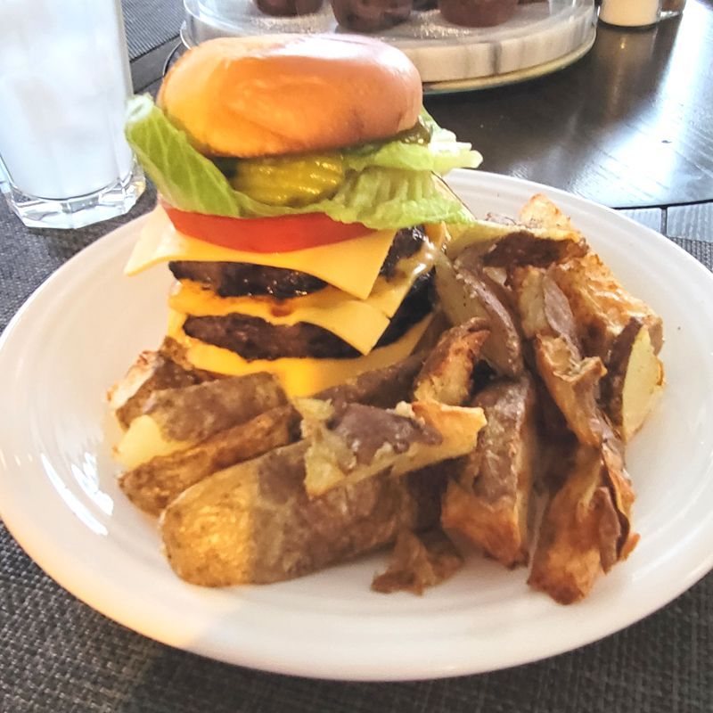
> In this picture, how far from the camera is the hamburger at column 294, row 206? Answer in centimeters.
Close to 42 cm.
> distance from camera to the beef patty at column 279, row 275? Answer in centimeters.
Looks like 43 cm.
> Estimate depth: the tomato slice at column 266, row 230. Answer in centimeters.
42 cm.
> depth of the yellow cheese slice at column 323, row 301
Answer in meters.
Estimated at 0.44 m.
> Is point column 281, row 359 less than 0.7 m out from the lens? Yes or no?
Yes.
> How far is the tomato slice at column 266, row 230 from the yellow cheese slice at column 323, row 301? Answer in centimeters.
I get 4 cm.
